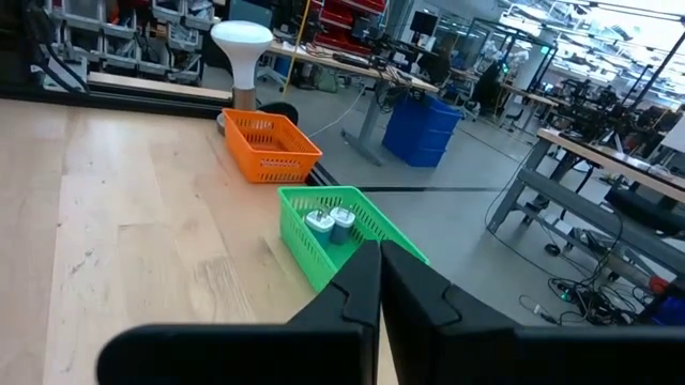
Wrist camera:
**Question:** Give the depth of pixel (151,21) relative to the camera. Give it in m.
**Answer:** 1.90 meters

**Question:** Is it pixel (626,246) or pixel (280,172) that's farther from the camera?
**Answer:** pixel (626,246)

**Question:** How far from the camera would you say pixel (454,311) is? Give it in m.
**Answer:** 0.06 meters

**Question:** What's the depth of pixel (608,81) in this frame? Give it in m.
**Answer:** 4.25 meters

**Question:** Check: pixel (624,290) nearer than 1.7 meters to camera?
**Answer:** no

**Question:** From the camera's point of view, is pixel (63,364) more than 0.09 meters away?
**Answer:** yes

